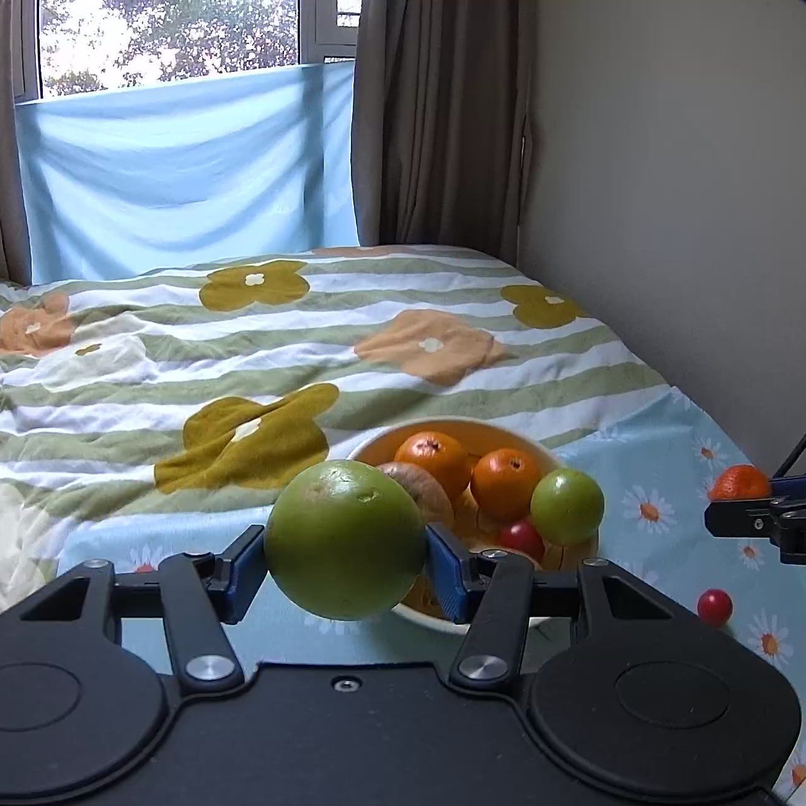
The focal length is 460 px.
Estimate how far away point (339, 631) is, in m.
0.285
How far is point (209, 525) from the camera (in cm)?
35.0
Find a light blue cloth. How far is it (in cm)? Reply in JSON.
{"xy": [190, 172], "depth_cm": 125.6}
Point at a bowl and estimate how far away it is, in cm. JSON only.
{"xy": [476, 530], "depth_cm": 33.9}
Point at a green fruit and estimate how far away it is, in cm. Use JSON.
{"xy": [345, 544], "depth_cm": 12.4}
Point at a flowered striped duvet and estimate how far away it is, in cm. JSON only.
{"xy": [18, 418], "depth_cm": 73.2}
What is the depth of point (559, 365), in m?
0.829
